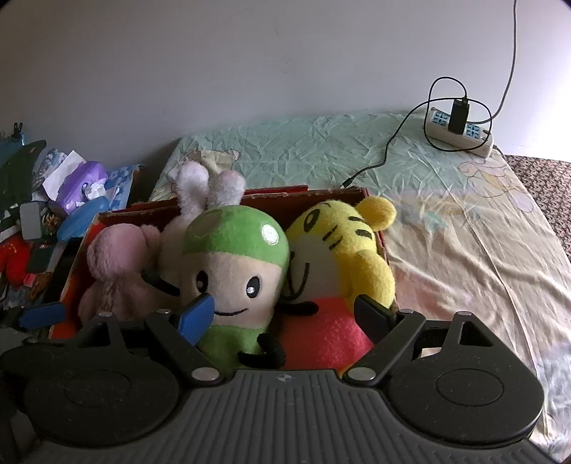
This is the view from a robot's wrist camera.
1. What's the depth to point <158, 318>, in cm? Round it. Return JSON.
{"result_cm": 8}
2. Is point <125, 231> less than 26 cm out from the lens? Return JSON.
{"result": true}
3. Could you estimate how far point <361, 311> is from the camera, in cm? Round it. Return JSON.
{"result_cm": 12}
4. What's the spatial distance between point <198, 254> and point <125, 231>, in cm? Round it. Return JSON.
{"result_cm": 8}
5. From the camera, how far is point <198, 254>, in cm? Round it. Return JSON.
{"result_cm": 16}
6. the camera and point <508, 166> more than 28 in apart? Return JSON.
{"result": false}
